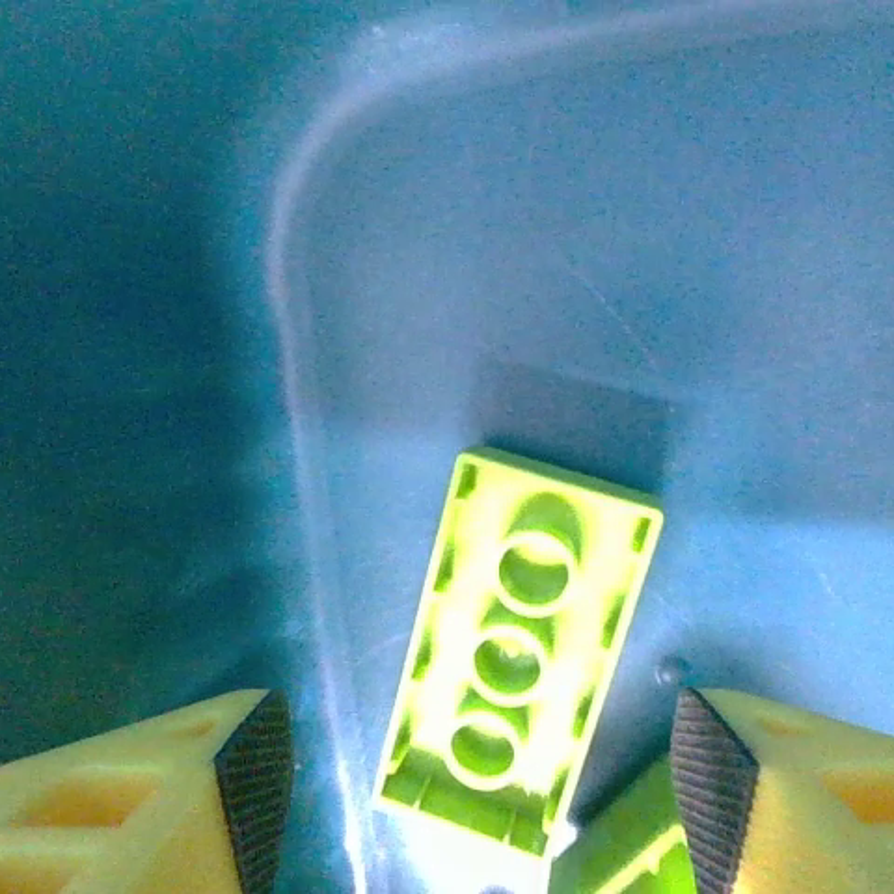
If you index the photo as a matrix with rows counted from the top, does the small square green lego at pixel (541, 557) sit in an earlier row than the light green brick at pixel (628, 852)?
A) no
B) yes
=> B)
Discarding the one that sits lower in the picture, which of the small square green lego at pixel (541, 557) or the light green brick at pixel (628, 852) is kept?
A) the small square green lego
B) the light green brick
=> A)
